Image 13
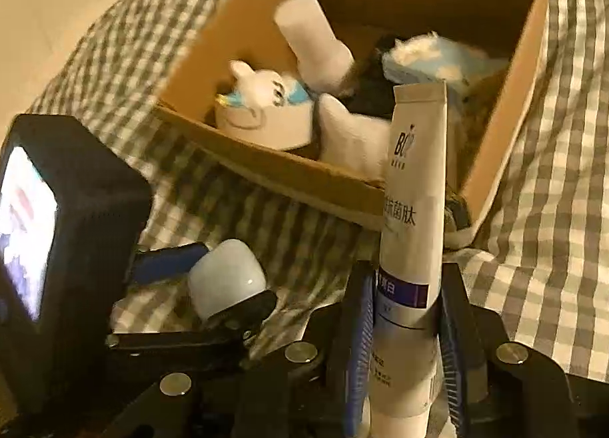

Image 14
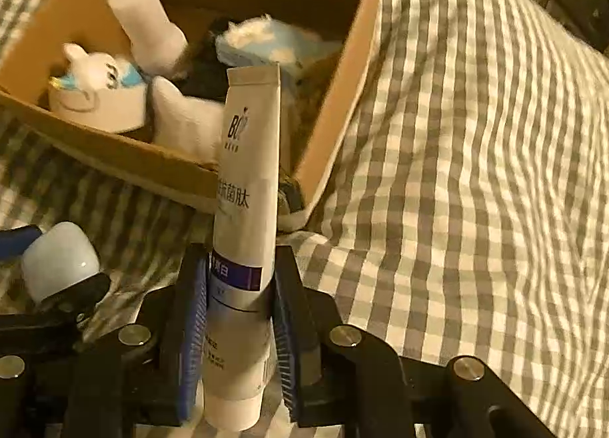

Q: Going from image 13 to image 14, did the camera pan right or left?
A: right
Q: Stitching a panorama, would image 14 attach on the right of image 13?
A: yes
